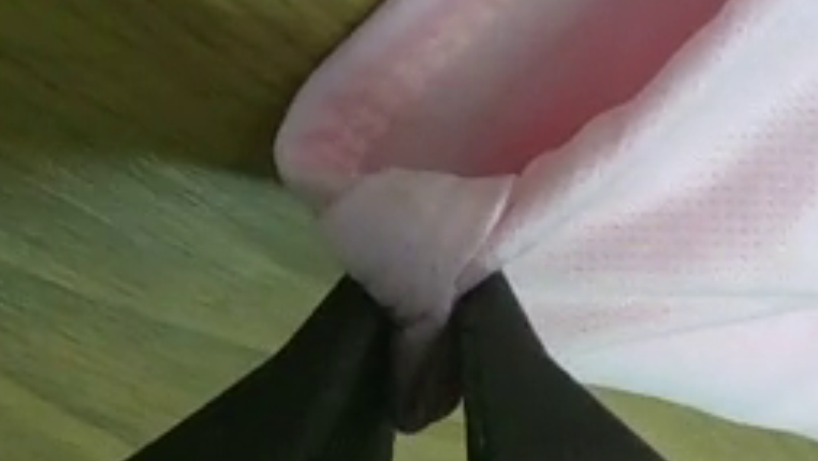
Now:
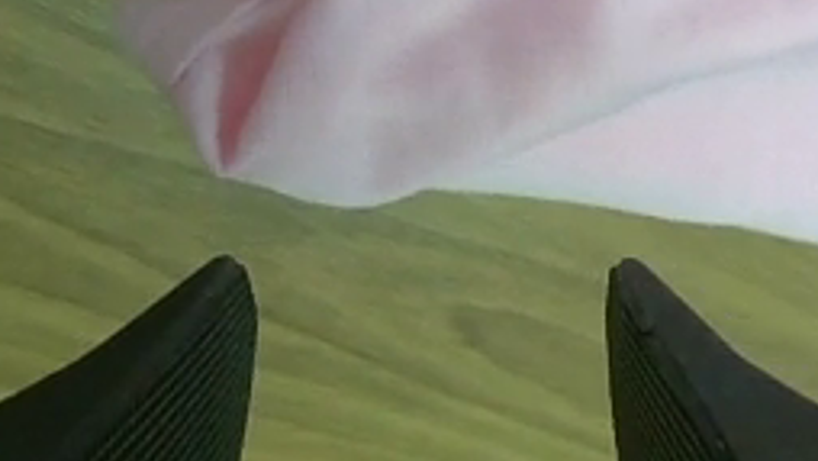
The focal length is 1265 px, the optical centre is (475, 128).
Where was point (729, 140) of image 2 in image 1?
[811, 355]
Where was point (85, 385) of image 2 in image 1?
on the gripper
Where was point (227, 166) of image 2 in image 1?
moved
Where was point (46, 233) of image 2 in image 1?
[31, 410]
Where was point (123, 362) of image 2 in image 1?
on the gripper
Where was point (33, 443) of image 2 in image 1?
on the gripper
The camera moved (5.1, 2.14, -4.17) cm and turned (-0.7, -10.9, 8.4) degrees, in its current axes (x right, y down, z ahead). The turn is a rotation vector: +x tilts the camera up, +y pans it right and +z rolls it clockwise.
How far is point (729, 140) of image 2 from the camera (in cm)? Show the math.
Same point in image 1: (811, 355)
Lens distortion: small
Without the rotation = (811, 355) rotated by (0.7, 10.9, -8.4) degrees = (1116, 282)
Shift in x = 1116 - 729 = 387 px
Pixels from centre = 1116 - 475 = 641 px
Depth = (focal length × move right - pixels from centre × move ahead) / shift = (1265 × 5.1 - 641 × (-4.17)) / 387 = (6451.5 - (-2672.97)) / 387 = 9124.47 / 387 = 23.6 cm
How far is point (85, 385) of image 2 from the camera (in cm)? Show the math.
Same point in image 1: it moves with the camera, so can't triangulate
Depth by eye ≈ 10.4 cm
